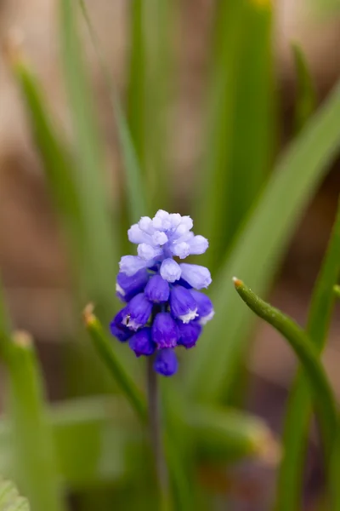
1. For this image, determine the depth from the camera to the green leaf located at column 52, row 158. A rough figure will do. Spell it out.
twenty-eight centimetres
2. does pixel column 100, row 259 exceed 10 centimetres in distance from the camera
yep
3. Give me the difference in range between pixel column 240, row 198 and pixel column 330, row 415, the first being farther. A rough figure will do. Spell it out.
eight centimetres
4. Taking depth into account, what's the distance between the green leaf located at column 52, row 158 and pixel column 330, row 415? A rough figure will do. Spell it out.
ten centimetres
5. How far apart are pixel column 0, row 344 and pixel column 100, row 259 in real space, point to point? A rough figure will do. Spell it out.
five centimetres
